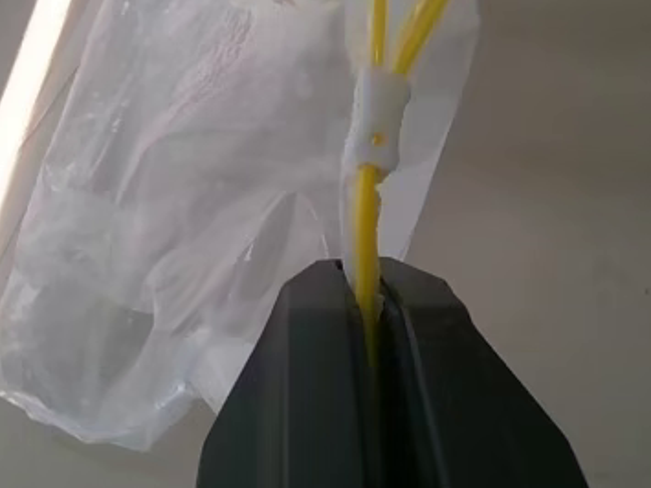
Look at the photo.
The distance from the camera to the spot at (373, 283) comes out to 86 millimetres.
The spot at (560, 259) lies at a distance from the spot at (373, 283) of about 62 millimetres.
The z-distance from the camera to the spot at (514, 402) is 70 millimetres.
